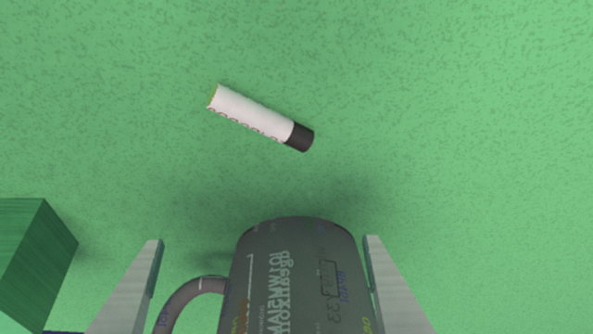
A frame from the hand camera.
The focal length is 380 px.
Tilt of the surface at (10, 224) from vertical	0°
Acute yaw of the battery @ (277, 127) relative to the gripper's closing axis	34°
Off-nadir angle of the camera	48°
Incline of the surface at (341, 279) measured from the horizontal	84°
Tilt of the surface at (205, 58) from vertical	90°
